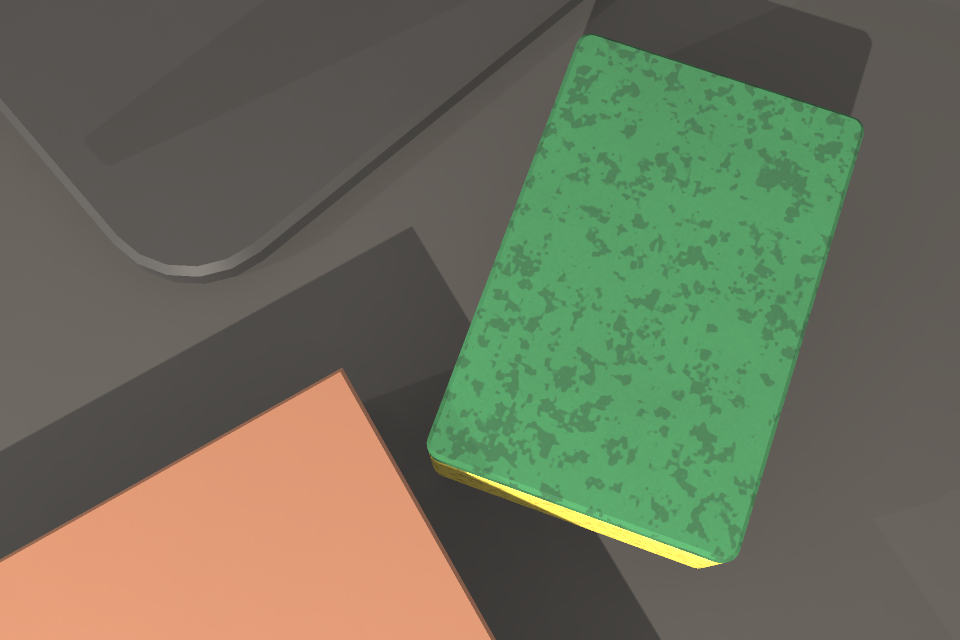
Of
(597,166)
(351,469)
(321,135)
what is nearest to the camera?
(351,469)

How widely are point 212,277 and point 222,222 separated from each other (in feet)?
0.04

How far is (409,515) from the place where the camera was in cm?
22.5

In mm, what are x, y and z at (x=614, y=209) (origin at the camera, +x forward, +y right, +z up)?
(250, 30, 25)

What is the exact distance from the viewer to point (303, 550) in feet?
0.73

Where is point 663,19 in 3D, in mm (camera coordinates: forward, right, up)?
(298, 49, 80)

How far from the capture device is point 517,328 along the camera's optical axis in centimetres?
24.3

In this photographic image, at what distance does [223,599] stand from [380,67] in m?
0.14

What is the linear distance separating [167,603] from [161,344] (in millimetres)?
76

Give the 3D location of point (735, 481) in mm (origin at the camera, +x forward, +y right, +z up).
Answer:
(234, 54, -34)

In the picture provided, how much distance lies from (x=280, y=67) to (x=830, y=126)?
0.444 ft

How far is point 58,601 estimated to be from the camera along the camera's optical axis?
221 mm

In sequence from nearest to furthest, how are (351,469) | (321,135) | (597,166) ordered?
1. (351,469)
2. (597,166)
3. (321,135)

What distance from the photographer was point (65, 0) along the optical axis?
0.29m

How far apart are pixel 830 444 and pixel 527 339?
0.271 feet

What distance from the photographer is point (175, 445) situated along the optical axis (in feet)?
0.88

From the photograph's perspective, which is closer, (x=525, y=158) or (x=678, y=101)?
(x=678, y=101)

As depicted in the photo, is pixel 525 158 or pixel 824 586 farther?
pixel 525 158

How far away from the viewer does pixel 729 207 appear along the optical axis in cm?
25.0

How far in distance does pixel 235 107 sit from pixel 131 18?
1.49 inches

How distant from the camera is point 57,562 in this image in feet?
0.73

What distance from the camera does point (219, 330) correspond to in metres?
0.28
